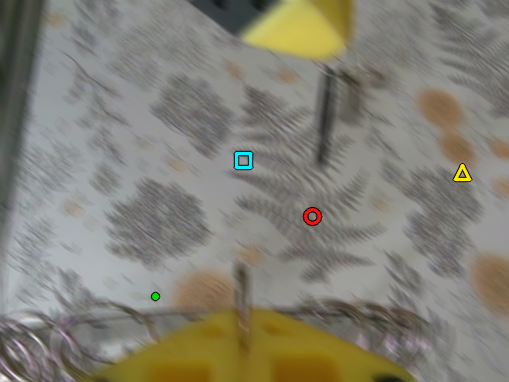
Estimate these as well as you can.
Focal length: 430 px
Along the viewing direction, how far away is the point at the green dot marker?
It's 9.6 inches away.
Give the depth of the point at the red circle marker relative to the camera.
11.3 inches, roughly.
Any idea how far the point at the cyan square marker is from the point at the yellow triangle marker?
They're about 6.6 inches apart.
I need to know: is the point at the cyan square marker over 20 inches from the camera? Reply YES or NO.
NO.
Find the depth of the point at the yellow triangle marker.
About 12.9 inches.
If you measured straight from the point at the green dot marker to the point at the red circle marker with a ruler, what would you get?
Roughly 4.5 inches in a straight line.
